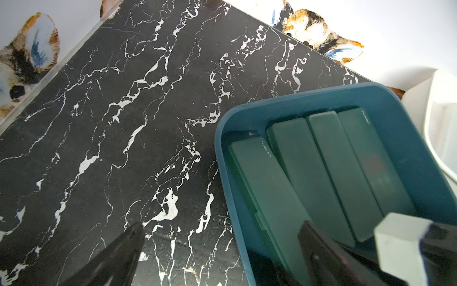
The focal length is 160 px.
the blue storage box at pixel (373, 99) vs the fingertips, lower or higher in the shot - higher
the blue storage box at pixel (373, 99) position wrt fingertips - right by 26 cm, up by 2 cm, forward by 22 cm
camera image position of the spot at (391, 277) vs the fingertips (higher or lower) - lower
